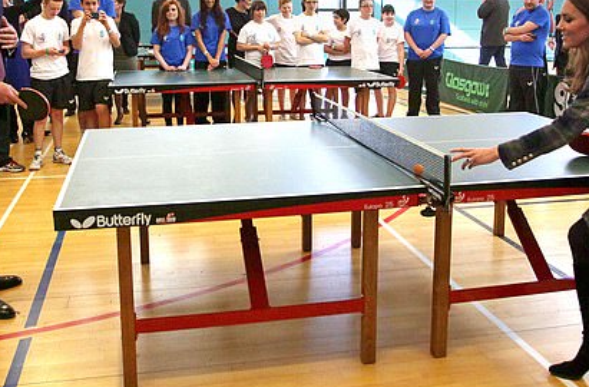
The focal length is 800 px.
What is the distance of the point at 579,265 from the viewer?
315cm

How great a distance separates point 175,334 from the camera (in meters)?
3.92

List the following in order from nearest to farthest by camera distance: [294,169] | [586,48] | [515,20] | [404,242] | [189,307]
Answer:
[586,48] → [294,169] → [189,307] → [404,242] → [515,20]

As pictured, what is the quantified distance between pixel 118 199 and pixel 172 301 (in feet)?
4.53

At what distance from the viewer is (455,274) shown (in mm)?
4602

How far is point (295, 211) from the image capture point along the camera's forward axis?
3042 mm

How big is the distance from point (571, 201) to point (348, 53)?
4.81 m

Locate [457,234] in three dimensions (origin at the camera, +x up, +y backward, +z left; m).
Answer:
(-0.28, -5.47, -1.13)

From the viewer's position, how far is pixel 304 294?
14.2ft

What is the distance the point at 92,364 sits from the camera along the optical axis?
140 inches

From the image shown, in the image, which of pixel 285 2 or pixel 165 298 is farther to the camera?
pixel 285 2

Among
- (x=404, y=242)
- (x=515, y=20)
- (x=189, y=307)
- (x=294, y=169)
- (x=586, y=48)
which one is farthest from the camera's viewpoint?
(x=515, y=20)

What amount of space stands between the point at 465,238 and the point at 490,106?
19.3 ft

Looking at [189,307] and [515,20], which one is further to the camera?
[515,20]

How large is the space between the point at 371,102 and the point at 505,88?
3.04 metres

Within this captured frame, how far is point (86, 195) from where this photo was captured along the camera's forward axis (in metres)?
3.07

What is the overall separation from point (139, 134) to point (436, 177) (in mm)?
2024

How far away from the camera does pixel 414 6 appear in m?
19.0

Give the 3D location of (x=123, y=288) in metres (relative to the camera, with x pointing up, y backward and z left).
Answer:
(-0.37, -3.22, 0.67)

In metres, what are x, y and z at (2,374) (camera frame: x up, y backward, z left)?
(-0.76, -3.48, 1.22)

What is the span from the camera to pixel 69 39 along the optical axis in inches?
311

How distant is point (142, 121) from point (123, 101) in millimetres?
2703

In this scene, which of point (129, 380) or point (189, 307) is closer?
point (129, 380)
